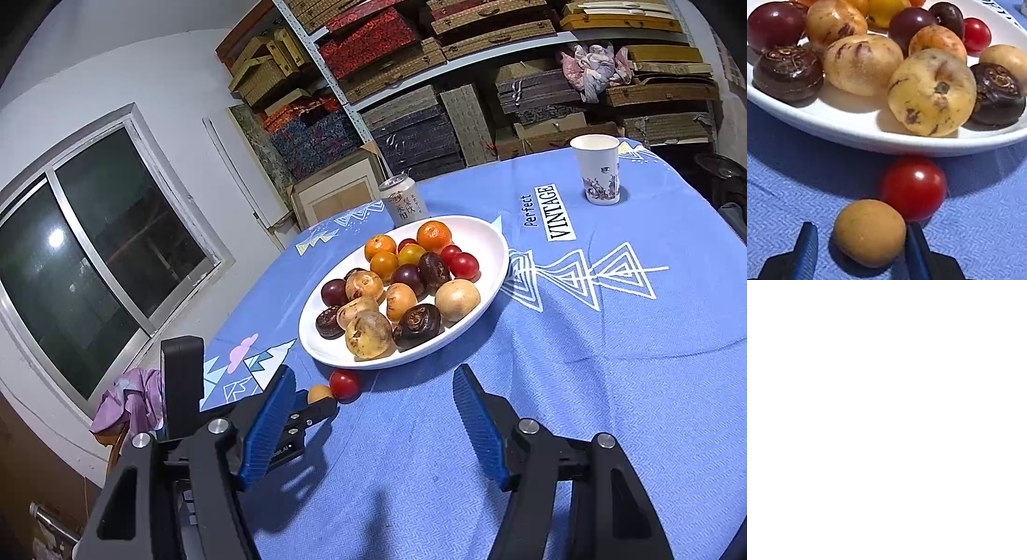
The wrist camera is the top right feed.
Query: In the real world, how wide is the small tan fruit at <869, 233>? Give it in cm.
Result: 3.0 cm.
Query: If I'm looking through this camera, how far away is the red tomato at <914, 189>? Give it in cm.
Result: 12.7 cm.
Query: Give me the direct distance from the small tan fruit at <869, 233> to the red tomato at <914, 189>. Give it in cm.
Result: 2.8 cm.
